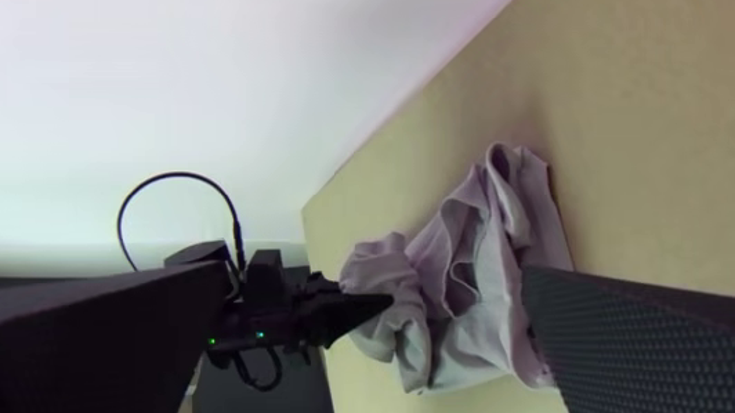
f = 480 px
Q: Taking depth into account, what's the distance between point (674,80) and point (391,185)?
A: roughly 442mm
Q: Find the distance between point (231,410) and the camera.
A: roughly 1713mm
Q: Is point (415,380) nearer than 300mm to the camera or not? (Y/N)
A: N
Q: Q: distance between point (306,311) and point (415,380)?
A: roughly 182mm
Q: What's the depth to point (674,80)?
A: roughly 273mm
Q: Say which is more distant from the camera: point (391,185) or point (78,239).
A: point (78,239)
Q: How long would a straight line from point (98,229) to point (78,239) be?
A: roughly 124mm
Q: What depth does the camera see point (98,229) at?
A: roughly 1015mm
